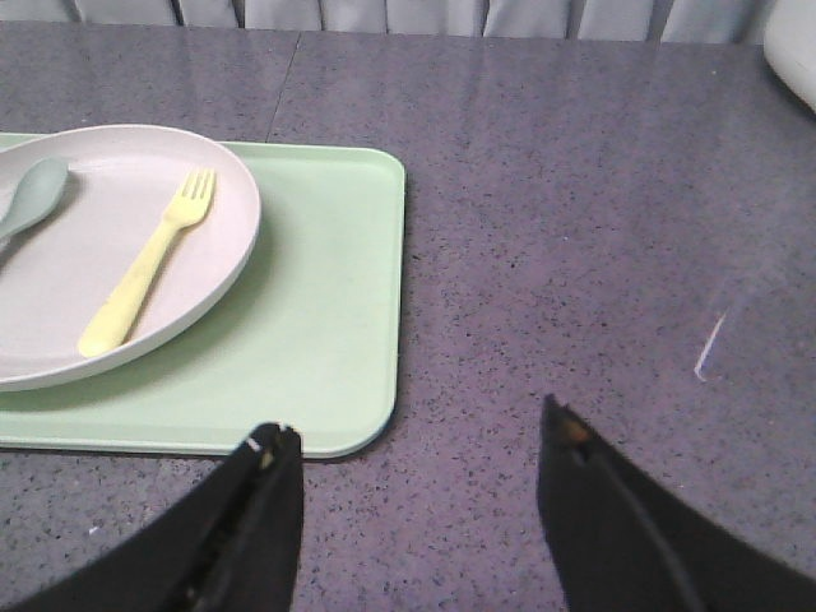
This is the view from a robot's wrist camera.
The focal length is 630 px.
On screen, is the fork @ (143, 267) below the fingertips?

no

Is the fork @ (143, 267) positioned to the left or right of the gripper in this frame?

left

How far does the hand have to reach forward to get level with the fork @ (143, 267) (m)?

0.271 m

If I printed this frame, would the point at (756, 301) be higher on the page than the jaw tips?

yes

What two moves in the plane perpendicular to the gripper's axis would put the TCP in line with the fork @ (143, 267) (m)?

left 0.166 m and down 0.052 m

